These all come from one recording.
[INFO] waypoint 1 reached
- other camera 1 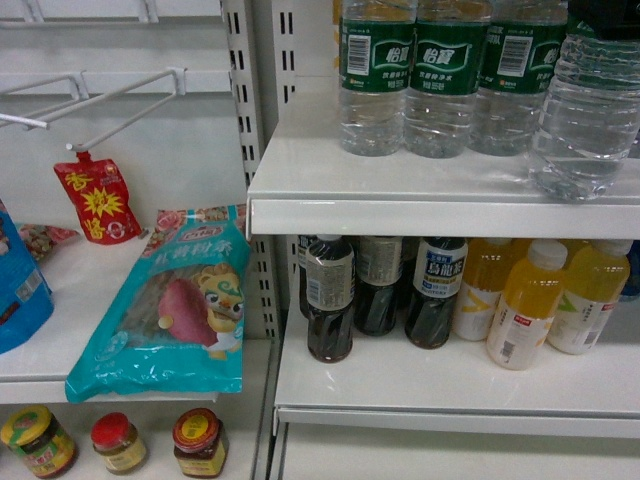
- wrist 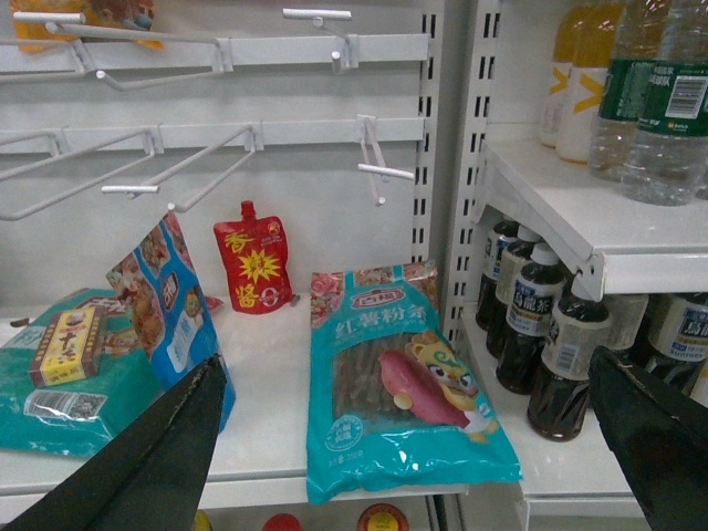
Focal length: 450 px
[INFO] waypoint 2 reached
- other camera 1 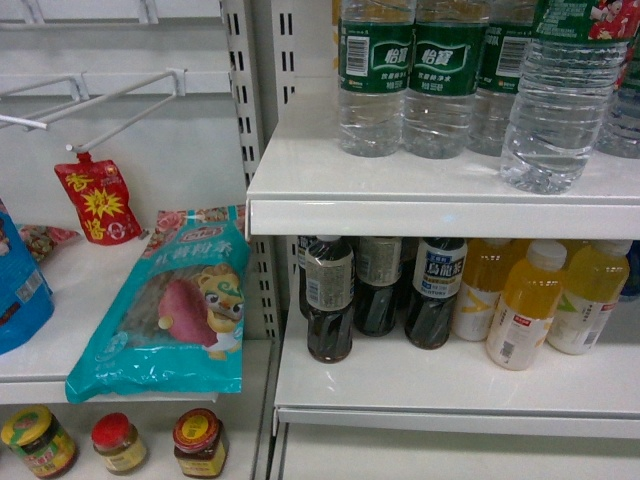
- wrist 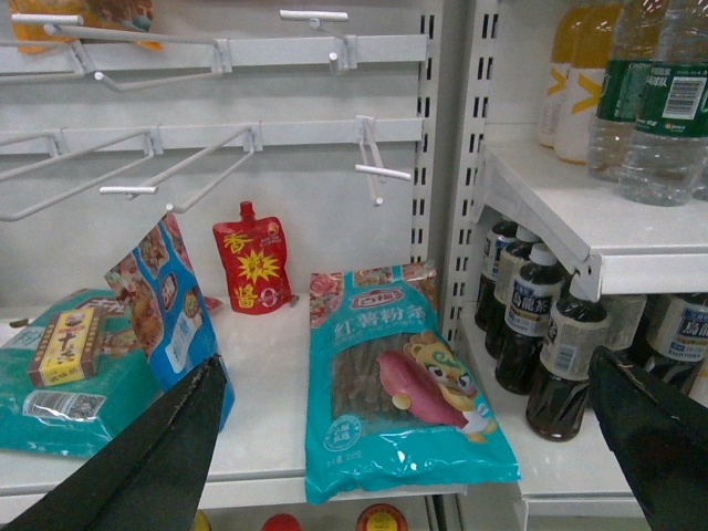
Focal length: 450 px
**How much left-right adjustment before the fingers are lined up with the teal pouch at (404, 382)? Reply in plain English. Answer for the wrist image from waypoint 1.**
Roughly 3.8cm to the right for the teal pouch at (404, 382).

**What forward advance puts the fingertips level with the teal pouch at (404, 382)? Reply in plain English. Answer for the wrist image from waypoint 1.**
Around 28.0cm to go.

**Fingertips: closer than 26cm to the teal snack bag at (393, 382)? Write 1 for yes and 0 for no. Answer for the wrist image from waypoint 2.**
0

